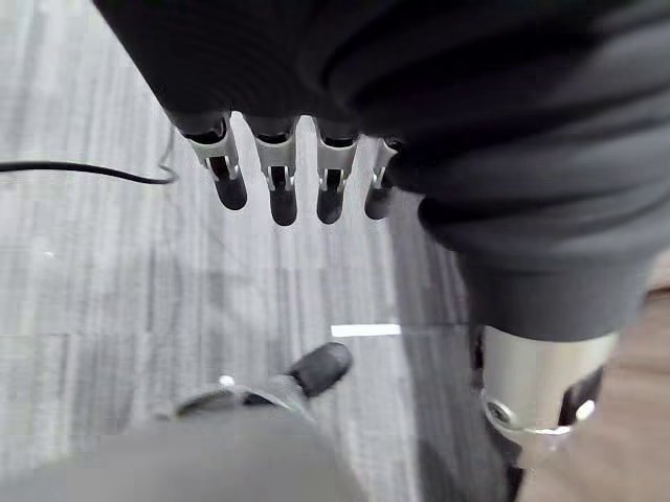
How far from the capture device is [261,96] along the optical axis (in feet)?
0.25

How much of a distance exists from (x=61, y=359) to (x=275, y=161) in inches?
23.78

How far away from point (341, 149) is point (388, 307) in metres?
0.52

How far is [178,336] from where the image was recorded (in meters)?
0.56

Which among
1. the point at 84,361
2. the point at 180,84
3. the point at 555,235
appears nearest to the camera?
the point at 555,235

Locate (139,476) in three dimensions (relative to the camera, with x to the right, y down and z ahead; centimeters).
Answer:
(-10.1, 10.7, 15.7)

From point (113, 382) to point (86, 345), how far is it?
7.7 centimetres

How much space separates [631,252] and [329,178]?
0.426 ft

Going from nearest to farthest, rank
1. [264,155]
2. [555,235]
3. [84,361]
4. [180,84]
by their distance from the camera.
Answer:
[555,235]
[180,84]
[264,155]
[84,361]

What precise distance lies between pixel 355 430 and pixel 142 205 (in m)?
0.57

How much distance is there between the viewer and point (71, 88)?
63.7 cm

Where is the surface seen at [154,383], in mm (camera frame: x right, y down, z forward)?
(-315, 204, 530)

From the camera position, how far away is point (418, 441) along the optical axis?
22.30 inches

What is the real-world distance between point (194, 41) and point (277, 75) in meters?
0.02

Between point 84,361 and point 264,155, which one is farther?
point 84,361

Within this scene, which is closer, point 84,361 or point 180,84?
point 180,84

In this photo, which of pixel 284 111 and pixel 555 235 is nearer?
pixel 555 235

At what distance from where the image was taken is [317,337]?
0.59 meters

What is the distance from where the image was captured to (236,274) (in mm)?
600

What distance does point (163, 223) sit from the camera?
0.60 m

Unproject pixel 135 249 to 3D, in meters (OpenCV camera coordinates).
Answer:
(-0.380, -0.021, 0.581)

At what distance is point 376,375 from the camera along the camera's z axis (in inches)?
23.11

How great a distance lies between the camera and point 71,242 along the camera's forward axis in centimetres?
56.5
